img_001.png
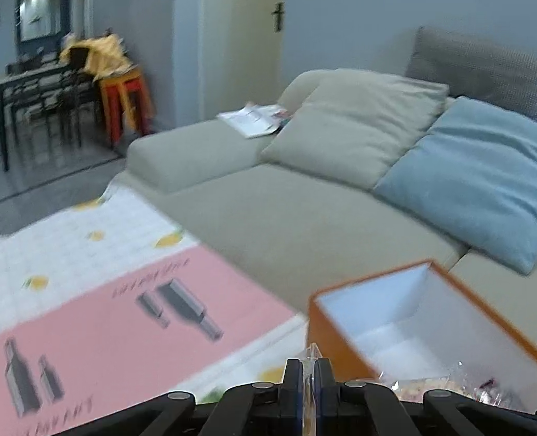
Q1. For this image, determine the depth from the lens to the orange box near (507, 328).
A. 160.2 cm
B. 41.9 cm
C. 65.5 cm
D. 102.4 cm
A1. B

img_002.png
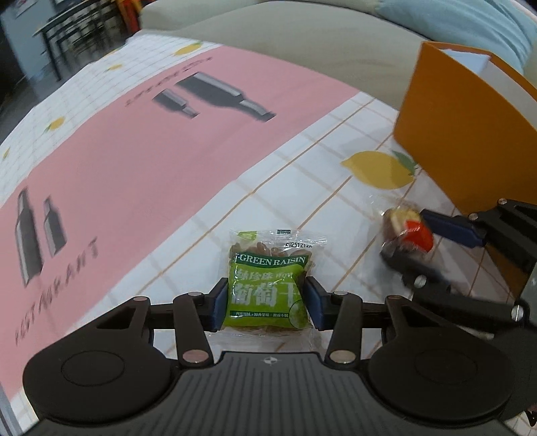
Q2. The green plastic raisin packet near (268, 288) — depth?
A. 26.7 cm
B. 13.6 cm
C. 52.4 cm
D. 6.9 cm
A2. B

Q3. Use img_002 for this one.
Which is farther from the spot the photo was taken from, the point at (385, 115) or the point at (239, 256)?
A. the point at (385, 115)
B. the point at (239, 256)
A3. A

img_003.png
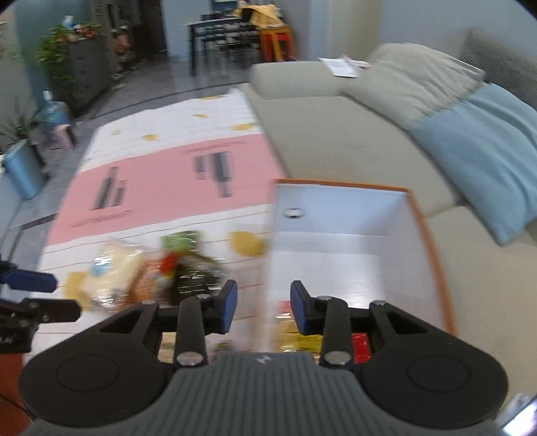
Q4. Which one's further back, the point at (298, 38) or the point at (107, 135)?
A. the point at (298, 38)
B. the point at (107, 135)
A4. A

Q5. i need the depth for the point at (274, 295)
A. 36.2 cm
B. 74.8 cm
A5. A

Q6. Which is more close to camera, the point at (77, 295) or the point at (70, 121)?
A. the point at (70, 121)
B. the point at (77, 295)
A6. B

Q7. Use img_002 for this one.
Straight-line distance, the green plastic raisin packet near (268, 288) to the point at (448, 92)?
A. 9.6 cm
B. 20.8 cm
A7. B

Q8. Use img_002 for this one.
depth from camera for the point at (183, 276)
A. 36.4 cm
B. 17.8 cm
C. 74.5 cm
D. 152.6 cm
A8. B

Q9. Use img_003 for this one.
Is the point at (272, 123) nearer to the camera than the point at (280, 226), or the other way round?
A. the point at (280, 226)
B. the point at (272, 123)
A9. A

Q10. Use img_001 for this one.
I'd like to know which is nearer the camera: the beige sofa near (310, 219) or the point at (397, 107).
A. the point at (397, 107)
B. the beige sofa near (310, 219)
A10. B

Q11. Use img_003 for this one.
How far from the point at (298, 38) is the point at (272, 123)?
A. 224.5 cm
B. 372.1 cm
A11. A

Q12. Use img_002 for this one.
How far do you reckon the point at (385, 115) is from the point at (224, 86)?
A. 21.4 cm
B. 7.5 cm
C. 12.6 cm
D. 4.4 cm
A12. A

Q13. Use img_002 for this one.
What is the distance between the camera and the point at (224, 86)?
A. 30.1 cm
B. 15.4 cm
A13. A

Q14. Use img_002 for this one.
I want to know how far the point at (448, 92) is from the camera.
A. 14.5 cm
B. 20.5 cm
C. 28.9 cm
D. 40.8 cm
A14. A

